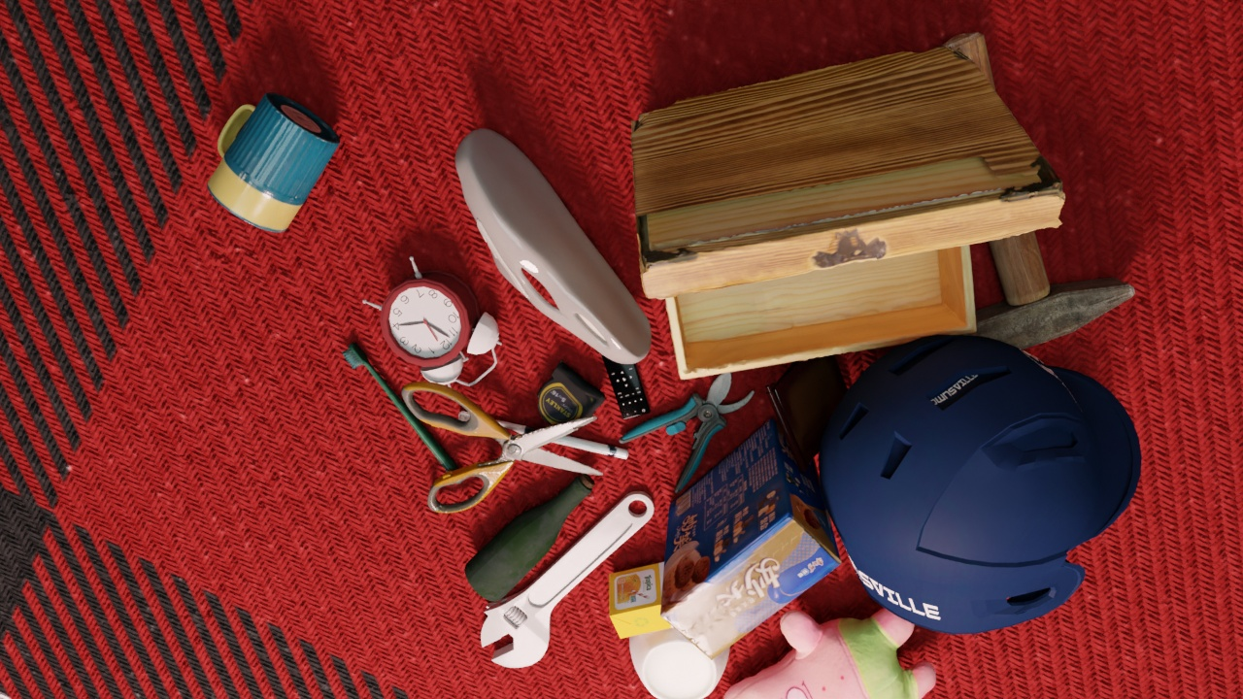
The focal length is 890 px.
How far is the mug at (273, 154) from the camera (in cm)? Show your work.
Edges: (300, 104), (233, 215)
Physical size parallel to the image plane ~ 12.4 cm
Size in the image = sqrt((300 - 233)**2 + (215 - 104)**2) = 130 px
Depth = focal length * physical size / size in the image = 890 * 12.4 / 130 = 84.9 cm
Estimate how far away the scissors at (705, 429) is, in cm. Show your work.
Edges: (620, 441), (753, 392)
Physical size parallel to the image plane ~ 14.9 cm
Size in the image = sqrt((753 - 620)**2 + (441 - 392)**2) = 142 px
Depth = focal length * physical size / size in the image = 890 * 14.9 / 142 = 93.4 cm
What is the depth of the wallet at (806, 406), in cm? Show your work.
Edges: (789, 367), (818, 452)
Physical size parallel to the image plane ~ 8.8 cm
Size in the image = sqrt((818 - 789)**2 + (452 - 367)**2) = 90 px
Depth = focal length * physical size / size in the image = 890 * 8.8 / 90 = 87.0 cm
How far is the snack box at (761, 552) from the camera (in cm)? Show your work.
Edges: (662, 615), (822, 494)
Physical size parallel to the image plane ~ 19.4 cm
Size in the image = sqrt((822 - 662)**2 + (615 - 494)**2) = 201 px
Depth = focal length * physical size / size in the image = 890 * 19.4 / 201 = 85.9 cm
